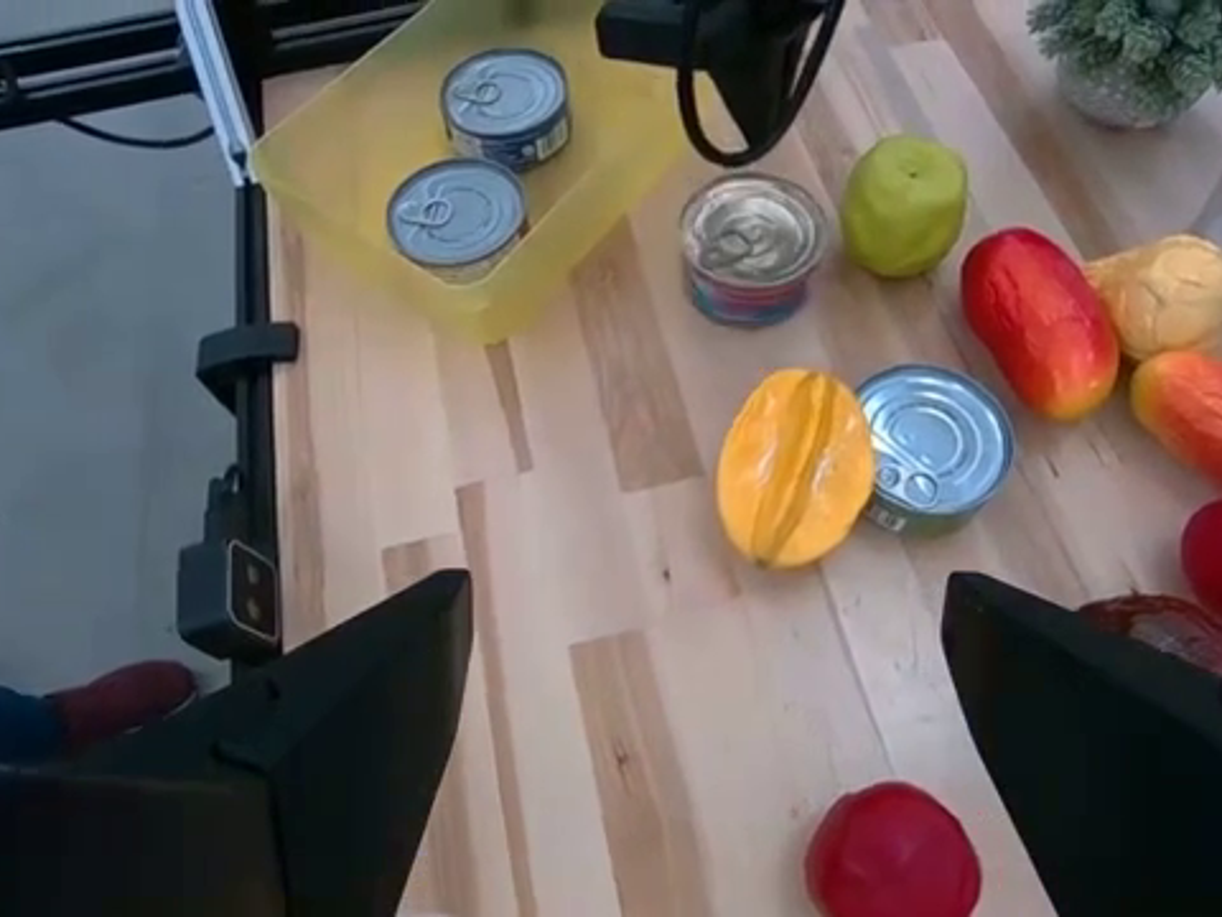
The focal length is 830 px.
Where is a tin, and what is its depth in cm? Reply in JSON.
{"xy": [752, 217], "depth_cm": 46.4}
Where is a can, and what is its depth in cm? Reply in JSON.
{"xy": [505, 92], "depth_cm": 54.2}
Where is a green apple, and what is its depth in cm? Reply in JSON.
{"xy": [905, 182], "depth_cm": 45.3}
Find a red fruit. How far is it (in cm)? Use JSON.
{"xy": [894, 867], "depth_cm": 31.0}
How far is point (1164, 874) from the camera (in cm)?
6.8
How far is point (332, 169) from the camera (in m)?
0.53
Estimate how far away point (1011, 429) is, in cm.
41.5
